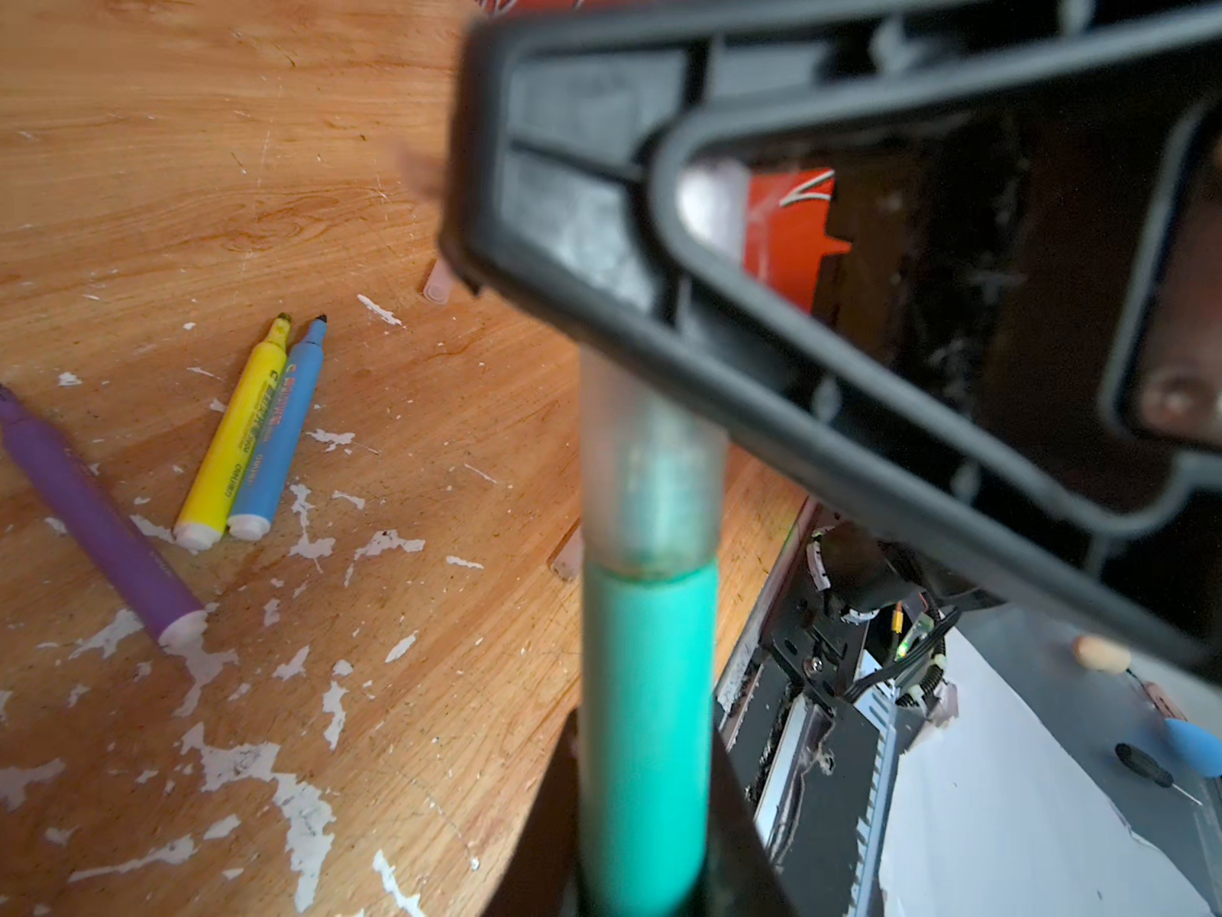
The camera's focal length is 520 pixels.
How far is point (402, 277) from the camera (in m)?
0.337
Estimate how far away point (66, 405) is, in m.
0.212
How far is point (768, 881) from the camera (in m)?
0.054
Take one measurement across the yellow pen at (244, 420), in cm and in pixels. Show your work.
True size ≈ 12.0 cm
Opposite edges: (190, 549), (289, 316)
Apparent size = √((289 − 190)² + (549 − 316)²) = 253 px
